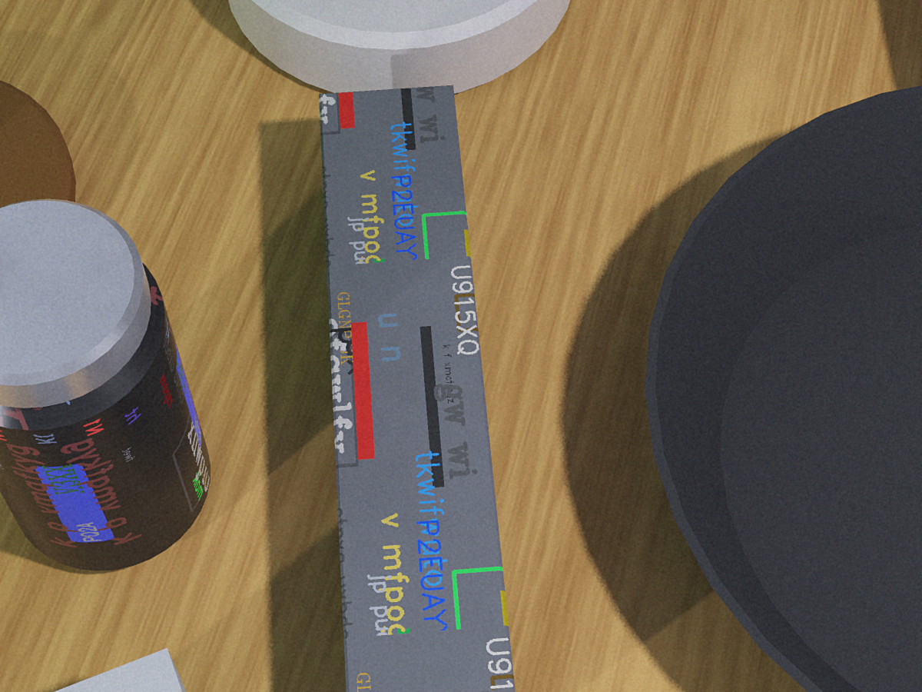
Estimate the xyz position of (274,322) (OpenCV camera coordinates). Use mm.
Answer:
(-61, -8, 532)

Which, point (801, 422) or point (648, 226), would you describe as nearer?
point (801, 422)

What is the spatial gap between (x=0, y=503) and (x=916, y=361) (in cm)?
29.1

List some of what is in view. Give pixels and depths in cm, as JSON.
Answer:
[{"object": "jar", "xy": [91, 393], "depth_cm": 40.6}]

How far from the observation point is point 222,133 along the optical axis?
1.880ft

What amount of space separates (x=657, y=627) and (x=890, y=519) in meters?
0.08

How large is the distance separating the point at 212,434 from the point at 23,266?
11.8 centimetres

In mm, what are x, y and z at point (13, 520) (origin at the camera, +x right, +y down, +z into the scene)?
(-137, 53, 495)

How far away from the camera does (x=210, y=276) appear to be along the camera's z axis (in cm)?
54.1

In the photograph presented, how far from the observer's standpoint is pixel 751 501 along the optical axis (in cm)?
49.3

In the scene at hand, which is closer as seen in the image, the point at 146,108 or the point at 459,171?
the point at 459,171

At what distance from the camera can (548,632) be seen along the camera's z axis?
0.47 m

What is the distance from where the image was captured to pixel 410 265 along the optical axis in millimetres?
495

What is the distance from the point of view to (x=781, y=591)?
477mm

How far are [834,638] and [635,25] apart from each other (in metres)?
0.24

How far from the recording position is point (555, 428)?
51.1 cm

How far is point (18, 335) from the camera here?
1.299 ft

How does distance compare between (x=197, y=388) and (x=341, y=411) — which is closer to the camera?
(x=341, y=411)
